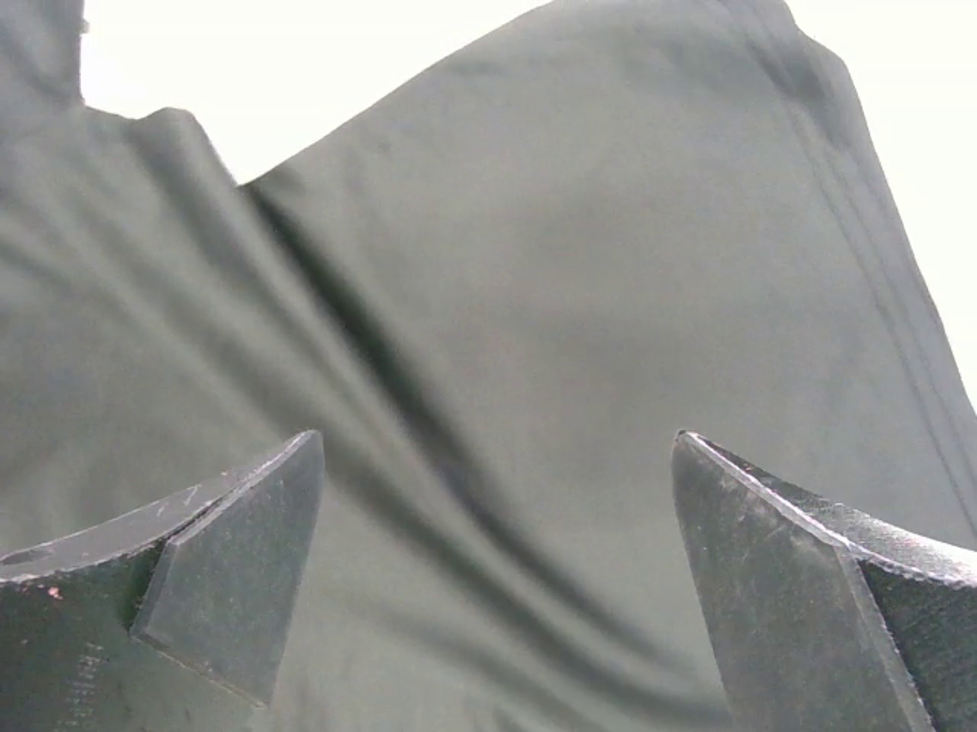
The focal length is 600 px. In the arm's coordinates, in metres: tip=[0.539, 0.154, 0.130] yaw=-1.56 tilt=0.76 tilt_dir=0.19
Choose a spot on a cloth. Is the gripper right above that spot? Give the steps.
Cloth: at (612, 235)
Spot straight below the gripper: (541, 383)
Error right in the picture ≈ 0.029 m
Error up in the picture ≈ 0.062 m
Picture right, in the arm's axes = (cos(yaw), sin(yaw)) = (cos(-1.56), sin(-1.56)) = (0.011, -1.000)
Picture up, in the arm's axes = (-sin(yaw), cos(yaw)) = (1.000, 0.011)
Move = error right × picture right + error up × picture up = 0.029 × (0.011, -1.000) + 0.062 × (1.000, 0.011) = (0.062, -0.028) m
New position = tip + move = (0.539, 0.154) + (0.062, -0.028) = (0.601, 0.126) m
Distance to move = √(0.062² + (-0.028)²) = 0.068 m
Lined up (within 0.02 m)? 0.068 ≥ 0.02, so no
